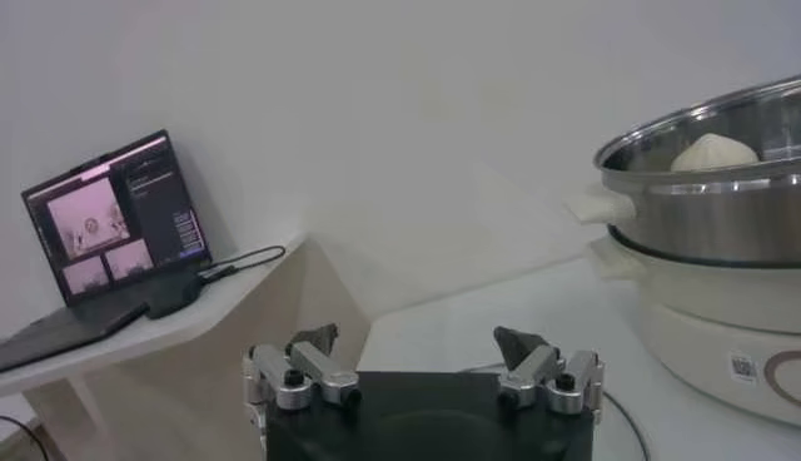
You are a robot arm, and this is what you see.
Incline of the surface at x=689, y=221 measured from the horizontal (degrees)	88
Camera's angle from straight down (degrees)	75
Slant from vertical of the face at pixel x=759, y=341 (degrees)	9
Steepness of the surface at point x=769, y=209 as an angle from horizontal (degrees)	89
